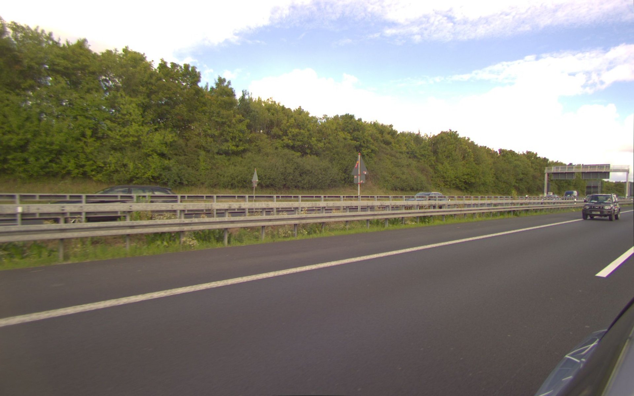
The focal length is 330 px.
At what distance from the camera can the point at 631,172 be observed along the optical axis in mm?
75932

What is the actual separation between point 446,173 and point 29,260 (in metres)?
60.9

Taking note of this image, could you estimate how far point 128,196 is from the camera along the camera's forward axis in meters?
10.5

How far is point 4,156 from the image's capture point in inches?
881

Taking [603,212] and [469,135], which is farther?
[469,135]

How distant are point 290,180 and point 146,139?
14.8 meters

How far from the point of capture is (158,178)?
2825 centimetres

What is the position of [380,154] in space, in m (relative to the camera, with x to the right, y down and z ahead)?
(11.24, -6.38, 54.61)

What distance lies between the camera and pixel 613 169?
7835 centimetres

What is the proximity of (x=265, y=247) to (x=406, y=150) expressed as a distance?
178ft

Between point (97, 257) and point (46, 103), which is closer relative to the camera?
point (97, 257)

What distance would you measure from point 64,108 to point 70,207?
24813 millimetres

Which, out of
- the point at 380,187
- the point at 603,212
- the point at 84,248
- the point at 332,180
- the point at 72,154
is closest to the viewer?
the point at 84,248

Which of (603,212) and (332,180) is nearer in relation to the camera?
(603,212)

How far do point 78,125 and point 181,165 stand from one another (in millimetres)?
8078

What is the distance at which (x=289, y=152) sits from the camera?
125 ft

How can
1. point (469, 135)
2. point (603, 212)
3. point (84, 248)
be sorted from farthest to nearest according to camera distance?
1. point (469, 135)
2. point (603, 212)
3. point (84, 248)

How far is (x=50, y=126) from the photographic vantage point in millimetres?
26794

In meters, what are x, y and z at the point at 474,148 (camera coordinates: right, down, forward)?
(37.47, -10.29, 76.03)

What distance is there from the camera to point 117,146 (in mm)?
26998

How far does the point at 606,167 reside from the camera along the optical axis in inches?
3141

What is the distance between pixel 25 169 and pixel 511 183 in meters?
85.9

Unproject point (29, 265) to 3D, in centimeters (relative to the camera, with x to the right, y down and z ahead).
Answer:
(-566, 137, 654)
